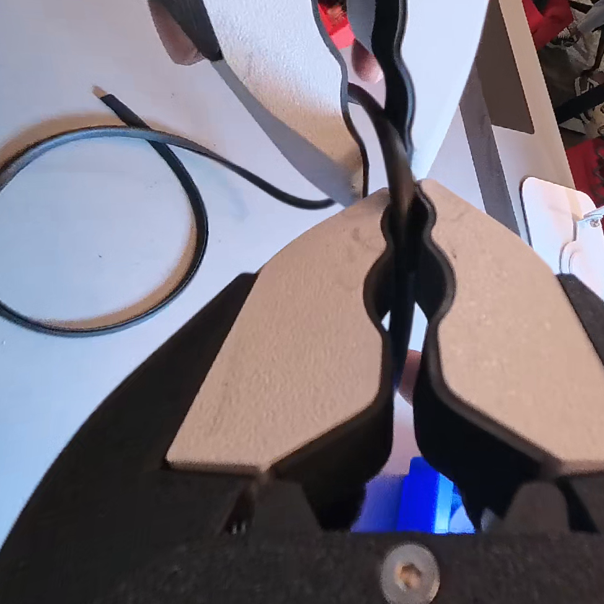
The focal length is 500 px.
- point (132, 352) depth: 27.7 cm.
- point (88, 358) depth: 26.7 cm.
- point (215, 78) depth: 32.5 cm.
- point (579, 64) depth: 228.0 cm.
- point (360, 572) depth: 5.4 cm.
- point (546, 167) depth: 52.8 cm.
